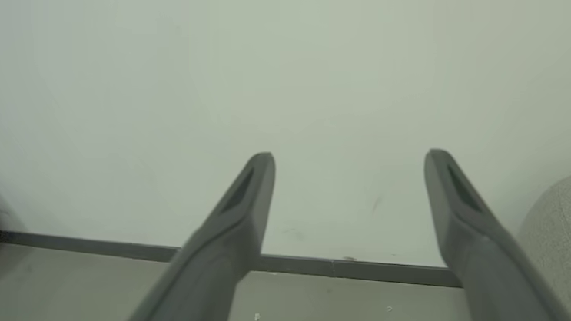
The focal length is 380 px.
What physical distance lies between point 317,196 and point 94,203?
533 millimetres

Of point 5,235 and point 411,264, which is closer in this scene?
point 411,264

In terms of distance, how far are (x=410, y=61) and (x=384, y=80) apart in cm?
4.4

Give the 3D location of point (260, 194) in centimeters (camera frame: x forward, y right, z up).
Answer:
(9.5, -0.6, -0.8)

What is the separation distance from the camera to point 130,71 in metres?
0.662

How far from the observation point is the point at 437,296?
66.2 centimetres

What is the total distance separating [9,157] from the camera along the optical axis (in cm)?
90.7

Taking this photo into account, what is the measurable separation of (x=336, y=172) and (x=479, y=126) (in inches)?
9.07

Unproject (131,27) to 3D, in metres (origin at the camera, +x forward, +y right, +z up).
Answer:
(0.613, -0.237, 0.209)

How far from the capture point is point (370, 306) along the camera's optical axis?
68.0 cm

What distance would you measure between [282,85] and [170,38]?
7.41 inches

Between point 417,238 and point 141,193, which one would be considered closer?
point 417,238

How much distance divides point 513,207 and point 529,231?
161 mm

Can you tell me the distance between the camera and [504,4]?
0.403 meters

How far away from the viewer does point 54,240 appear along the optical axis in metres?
1.029

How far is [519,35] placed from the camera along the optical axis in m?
0.414

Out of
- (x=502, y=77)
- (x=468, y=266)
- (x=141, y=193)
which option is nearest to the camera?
(x=468, y=266)

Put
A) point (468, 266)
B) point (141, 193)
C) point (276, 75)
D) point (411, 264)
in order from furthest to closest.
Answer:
point (141, 193), point (411, 264), point (276, 75), point (468, 266)

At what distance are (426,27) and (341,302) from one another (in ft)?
1.645

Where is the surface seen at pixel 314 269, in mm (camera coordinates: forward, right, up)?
(763, 61, -217)

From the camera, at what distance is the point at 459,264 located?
80 millimetres

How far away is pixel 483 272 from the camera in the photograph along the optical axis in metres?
0.071

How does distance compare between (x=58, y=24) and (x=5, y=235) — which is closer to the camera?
(x=58, y=24)
